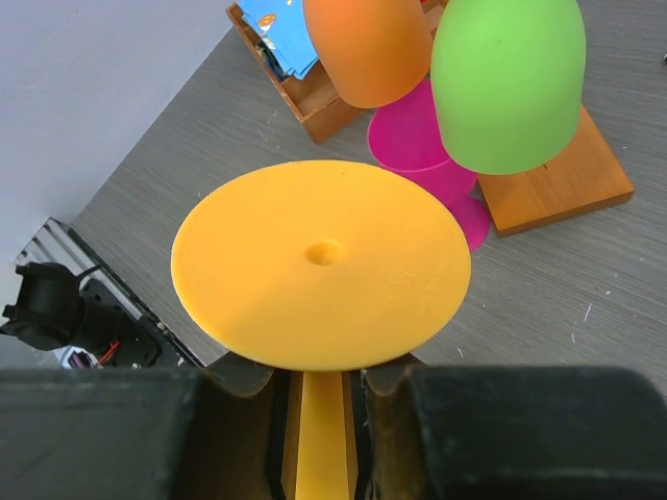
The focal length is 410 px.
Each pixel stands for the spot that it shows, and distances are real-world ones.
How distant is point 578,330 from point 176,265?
0.36 metres

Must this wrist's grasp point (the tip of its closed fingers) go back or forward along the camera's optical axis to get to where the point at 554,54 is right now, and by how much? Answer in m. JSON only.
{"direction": "forward", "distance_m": 0.038}

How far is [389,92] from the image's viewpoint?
298 mm

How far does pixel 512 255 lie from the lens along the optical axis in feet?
1.31

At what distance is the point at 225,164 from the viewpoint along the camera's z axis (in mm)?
613

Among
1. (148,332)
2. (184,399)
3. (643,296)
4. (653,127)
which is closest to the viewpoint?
(184,399)

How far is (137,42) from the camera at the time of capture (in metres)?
0.70

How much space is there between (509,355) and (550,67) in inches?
10.09

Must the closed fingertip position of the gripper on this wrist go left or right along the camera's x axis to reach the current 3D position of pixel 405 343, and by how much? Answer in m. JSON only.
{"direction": "right", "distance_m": 0.019}

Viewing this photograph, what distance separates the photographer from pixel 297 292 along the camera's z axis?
0.314 ft

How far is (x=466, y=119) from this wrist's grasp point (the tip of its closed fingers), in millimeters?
141

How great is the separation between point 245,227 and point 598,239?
1.248 ft

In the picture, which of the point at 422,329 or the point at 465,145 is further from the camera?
the point at 465,145

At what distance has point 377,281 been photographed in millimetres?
98

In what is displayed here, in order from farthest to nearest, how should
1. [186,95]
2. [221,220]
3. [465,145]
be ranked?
[186,95] → [465,145] → [221,220]

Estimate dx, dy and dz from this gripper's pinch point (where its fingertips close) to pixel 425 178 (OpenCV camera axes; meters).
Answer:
(0.072, -0.072, 0.143)

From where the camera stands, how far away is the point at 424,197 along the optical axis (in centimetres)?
12.0

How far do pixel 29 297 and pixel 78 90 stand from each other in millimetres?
403

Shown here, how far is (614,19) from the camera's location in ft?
1.51

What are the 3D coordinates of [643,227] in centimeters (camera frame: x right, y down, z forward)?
(28.4, -2.4, 36.4)

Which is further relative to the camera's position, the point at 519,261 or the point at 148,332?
the point at 148,332

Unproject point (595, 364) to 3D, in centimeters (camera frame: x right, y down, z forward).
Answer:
(23.0, 9.4, 34.8)

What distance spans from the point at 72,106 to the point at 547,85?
0.73 metres

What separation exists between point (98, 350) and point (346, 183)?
20.65 inches

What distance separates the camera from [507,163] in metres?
0.24

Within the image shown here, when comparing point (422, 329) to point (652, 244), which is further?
point (652, 244)

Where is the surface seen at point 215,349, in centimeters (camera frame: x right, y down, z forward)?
(-13.5, 11.3, 48.9)
